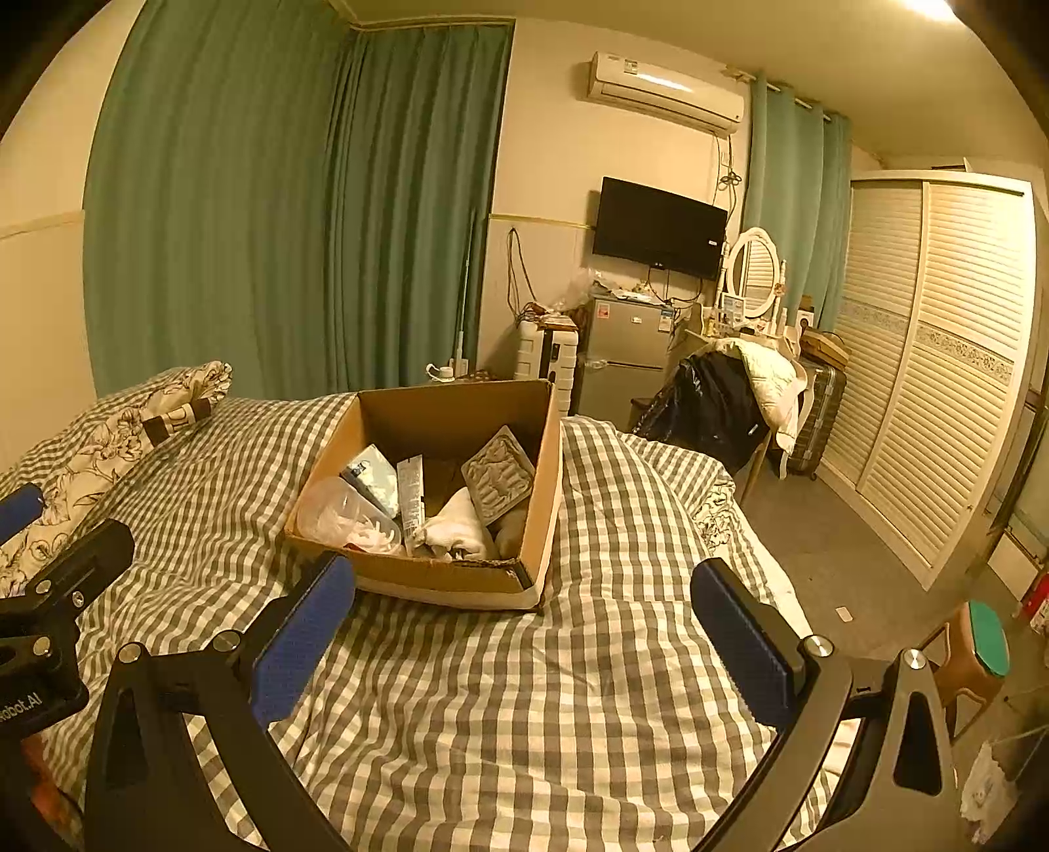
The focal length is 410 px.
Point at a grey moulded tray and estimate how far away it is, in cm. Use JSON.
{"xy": [500, 476], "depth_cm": 36.4}
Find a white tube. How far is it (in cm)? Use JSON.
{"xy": [412, 495], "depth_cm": 38.3}
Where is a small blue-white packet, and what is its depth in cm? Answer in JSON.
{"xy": [374, 479], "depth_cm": 37.9}
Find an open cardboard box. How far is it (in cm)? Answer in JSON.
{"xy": [453, 410], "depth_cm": 40.2}
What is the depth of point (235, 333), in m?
1.193
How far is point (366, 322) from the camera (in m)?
2.056
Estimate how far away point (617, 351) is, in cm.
177.0
